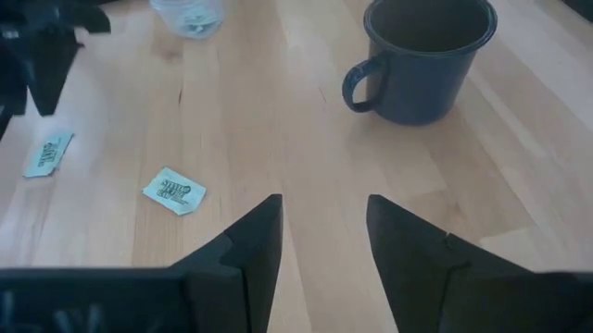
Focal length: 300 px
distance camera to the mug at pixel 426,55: 22 centimeters
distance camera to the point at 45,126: 37 centimeters
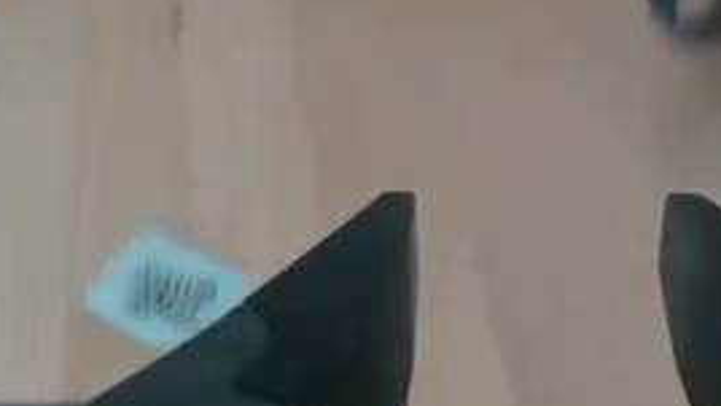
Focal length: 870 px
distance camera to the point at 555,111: 30 centimeters
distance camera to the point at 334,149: 32 centimeters
